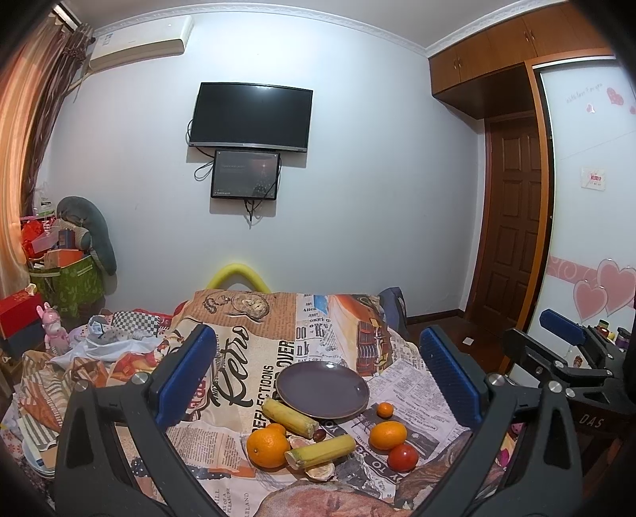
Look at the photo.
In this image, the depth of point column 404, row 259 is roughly 186.6 cm.
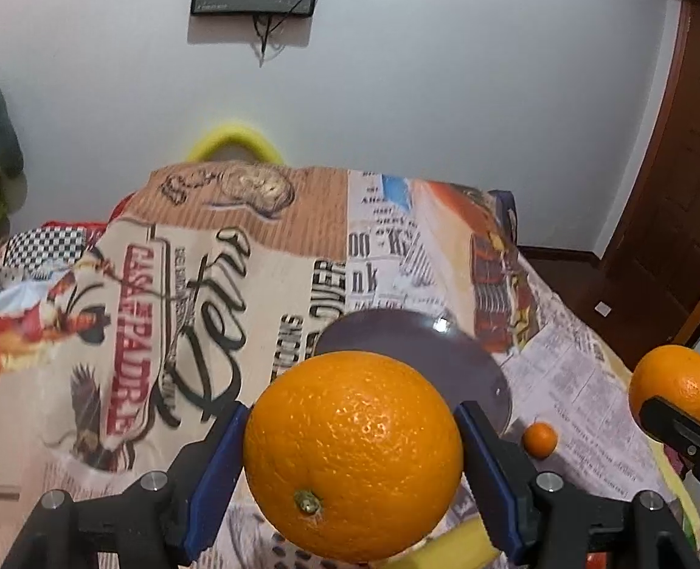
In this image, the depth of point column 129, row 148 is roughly 113.2 cm.
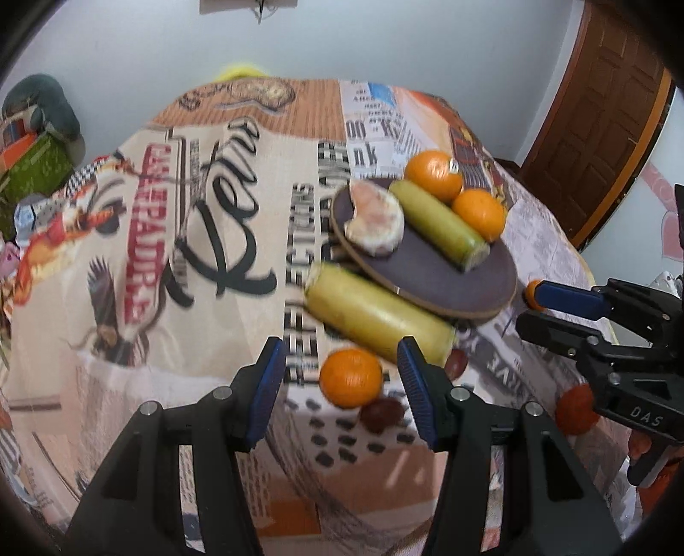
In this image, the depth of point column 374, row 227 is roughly 20.7 cm.
